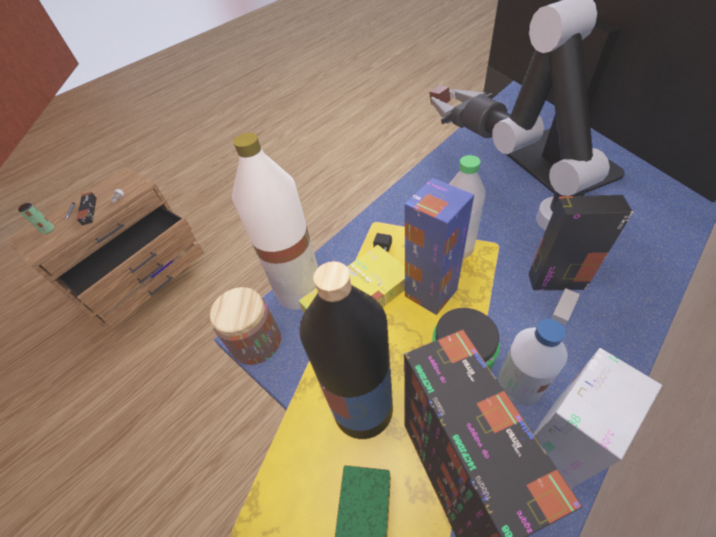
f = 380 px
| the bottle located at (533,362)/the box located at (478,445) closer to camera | box |
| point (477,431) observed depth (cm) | 31.6 |
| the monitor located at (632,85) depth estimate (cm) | 65.2 |
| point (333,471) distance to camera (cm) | 50.8 |
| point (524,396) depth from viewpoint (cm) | 51.4 |
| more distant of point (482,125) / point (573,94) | point (482,125) |
